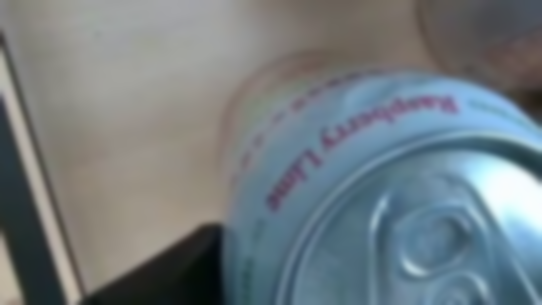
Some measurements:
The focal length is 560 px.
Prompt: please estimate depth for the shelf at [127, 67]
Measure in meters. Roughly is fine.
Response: 0.20

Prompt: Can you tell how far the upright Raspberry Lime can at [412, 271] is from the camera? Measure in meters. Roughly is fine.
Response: 0.08

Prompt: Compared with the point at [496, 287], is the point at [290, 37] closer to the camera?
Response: No

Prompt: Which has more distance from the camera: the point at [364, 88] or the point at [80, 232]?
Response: point at [80, 232]

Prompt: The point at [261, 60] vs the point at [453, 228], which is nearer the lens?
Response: point at [453, 228]

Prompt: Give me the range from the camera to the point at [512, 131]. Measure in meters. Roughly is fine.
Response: 0.08

